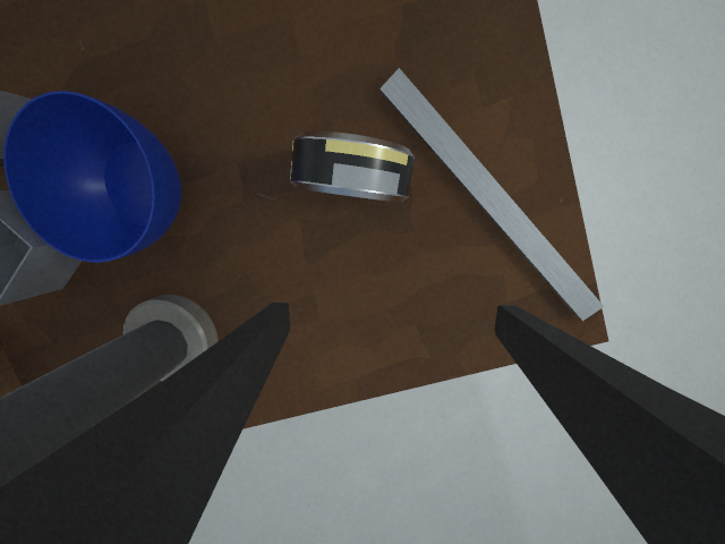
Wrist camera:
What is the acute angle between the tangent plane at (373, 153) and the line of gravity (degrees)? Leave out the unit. 66
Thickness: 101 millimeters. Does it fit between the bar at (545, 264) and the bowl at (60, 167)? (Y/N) Y
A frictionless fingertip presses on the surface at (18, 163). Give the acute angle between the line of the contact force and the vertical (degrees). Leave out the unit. 87
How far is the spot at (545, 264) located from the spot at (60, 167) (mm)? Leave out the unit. 415
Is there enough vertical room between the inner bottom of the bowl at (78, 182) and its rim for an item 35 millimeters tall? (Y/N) Y
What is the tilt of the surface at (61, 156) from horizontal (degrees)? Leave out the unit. 67
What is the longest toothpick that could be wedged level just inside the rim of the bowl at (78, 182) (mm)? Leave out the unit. 118
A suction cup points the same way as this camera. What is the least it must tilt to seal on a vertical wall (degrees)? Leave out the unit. 75
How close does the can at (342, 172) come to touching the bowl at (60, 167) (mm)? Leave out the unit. 98
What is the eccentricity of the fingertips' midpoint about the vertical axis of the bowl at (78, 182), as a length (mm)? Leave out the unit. 242
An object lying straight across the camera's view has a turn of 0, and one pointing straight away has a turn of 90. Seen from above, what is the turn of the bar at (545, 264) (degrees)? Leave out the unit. 46
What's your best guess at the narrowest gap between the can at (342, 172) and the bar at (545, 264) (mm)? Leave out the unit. 24
